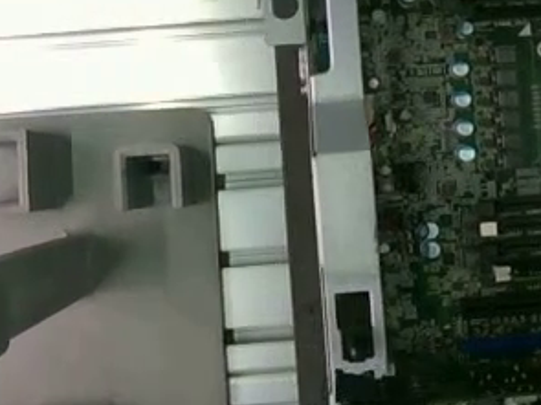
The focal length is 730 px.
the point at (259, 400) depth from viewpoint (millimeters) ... 384
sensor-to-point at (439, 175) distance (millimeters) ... 353
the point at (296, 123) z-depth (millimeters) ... 354
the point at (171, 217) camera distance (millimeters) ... 377
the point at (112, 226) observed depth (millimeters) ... 378
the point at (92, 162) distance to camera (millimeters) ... 378
